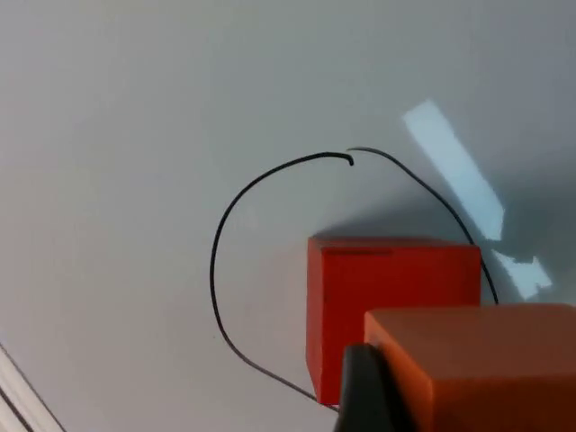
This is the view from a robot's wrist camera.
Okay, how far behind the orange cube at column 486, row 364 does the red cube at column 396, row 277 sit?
About 77mm
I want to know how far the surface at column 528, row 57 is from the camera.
About 231mm
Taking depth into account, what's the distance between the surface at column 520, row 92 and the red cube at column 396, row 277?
About 112mm
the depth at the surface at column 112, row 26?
About 225mm
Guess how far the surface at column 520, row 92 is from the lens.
About 231mm
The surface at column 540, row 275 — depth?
About 232mm
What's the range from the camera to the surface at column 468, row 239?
About 230mm
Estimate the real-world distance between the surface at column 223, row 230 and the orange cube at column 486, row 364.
About 146mm
